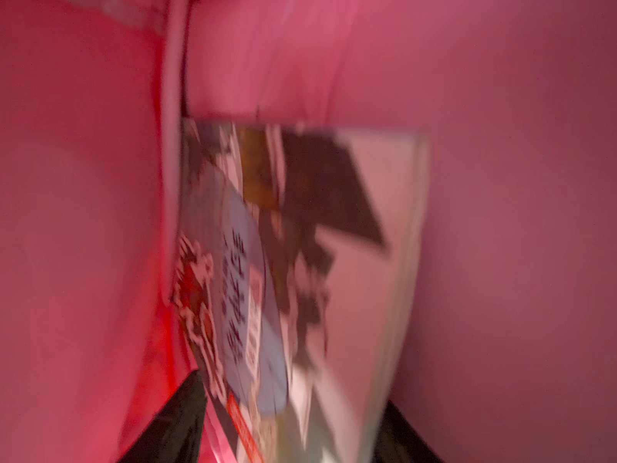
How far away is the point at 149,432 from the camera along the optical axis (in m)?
0.06

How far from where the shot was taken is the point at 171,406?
6.9cm

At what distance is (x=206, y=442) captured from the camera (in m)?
0.14

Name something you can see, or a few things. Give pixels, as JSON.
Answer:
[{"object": "blurred printed booklet", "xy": [246, 280]}]

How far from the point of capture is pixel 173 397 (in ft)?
0.24

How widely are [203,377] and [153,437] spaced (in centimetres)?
8.8

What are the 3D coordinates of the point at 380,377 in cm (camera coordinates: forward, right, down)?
(6.5, 1.7, 3.3)

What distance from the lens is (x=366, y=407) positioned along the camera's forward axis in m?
0.07

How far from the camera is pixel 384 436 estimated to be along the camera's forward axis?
6.9 cm

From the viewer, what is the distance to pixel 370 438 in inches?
2.89

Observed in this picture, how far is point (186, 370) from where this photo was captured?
0.528 ft

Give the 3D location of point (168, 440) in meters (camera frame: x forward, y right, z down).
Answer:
(0.060, -0.034, 0.048)
